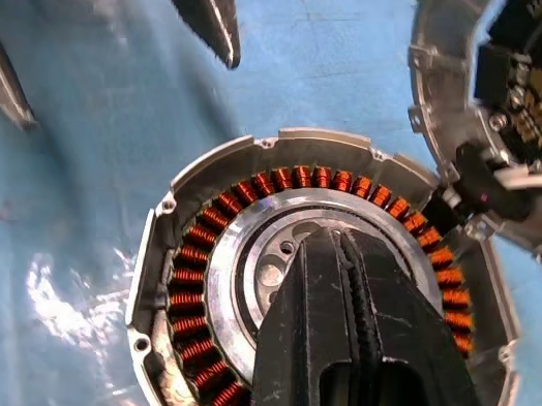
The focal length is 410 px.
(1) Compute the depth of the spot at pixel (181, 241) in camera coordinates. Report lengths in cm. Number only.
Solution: 10.8
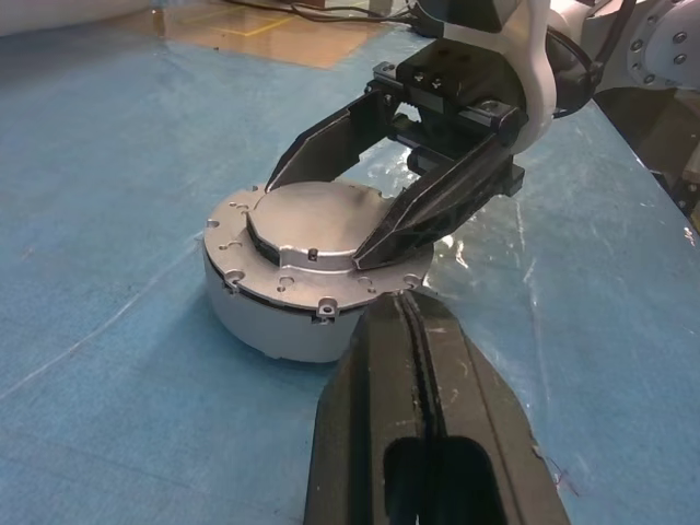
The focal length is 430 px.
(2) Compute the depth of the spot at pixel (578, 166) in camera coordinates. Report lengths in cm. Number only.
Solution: 35.5
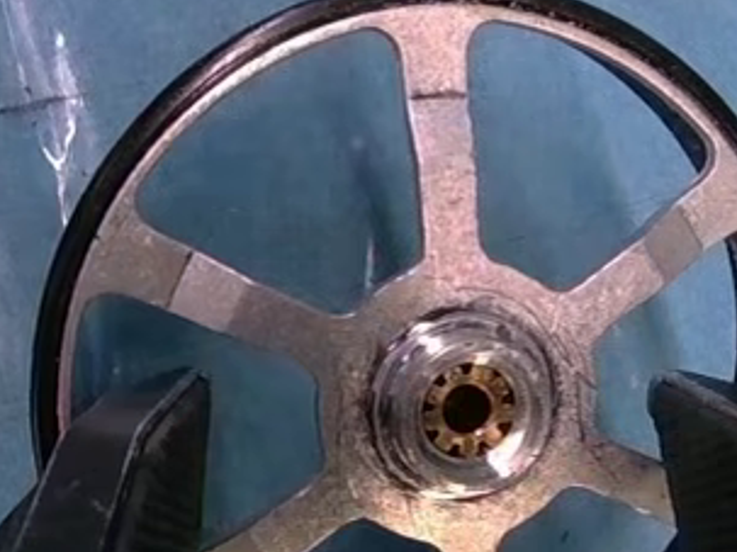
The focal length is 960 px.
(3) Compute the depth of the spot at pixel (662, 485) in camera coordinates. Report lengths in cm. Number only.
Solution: 10.9
